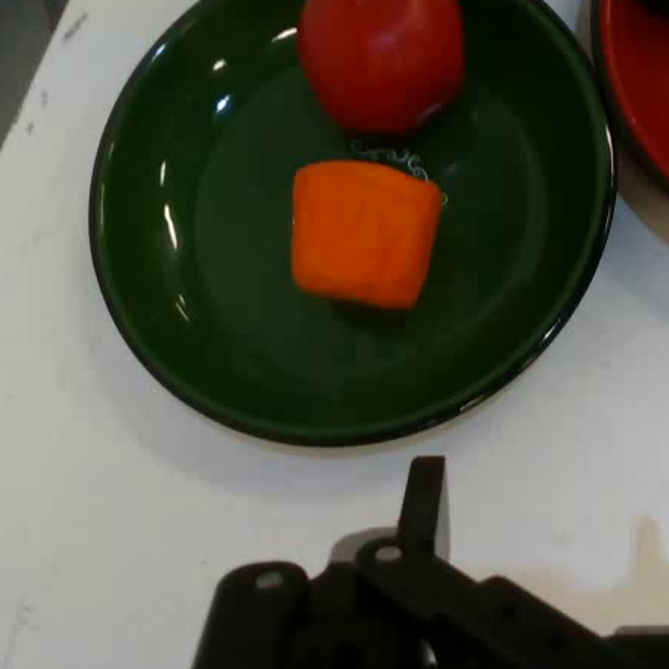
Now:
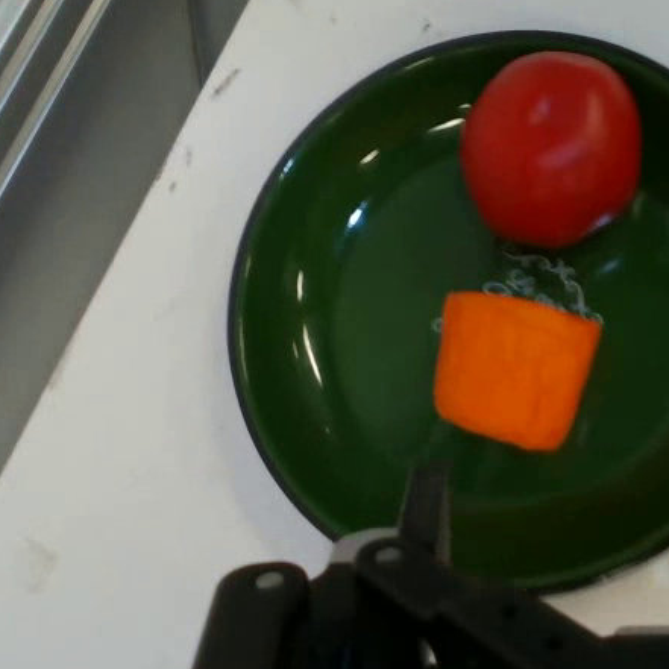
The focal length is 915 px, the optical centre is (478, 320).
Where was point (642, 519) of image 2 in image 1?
[494, 358]
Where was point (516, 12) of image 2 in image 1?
out of view
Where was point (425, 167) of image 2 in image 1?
[272, 80]
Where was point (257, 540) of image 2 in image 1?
[139, 440]
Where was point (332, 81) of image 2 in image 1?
[178, 13]
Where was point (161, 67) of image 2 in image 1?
[22, 55]
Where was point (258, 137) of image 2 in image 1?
[110, 71]
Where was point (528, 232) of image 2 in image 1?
[367, 115]
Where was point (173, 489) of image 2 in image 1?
[53, 404]
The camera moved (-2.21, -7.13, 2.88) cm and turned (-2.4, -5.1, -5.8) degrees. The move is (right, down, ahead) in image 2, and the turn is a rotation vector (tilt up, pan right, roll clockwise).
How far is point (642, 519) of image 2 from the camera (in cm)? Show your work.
In image 1: (494, 358)
Lens distortion: small
Without the rotation = (494, 358) rotated by (2.4, 5.1, 5.8) degrees = (574, 325)
Shift in y = 325 - 519 = -194 px
Pixels from centre = 325 - 320 = 5 px
Depth = (focal length · move down - pixels from centre · move ahead) / shift = (915 · (-7.13) - 5 · 2.88) / (-194) = (-6523.95 - 14.4) / (-194) = -6538.35 / (-194) = 33.7 cm
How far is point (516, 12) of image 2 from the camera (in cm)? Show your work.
In image 1: out of view, so can't triangulate
Estimated depth ≈ 42.1 cm
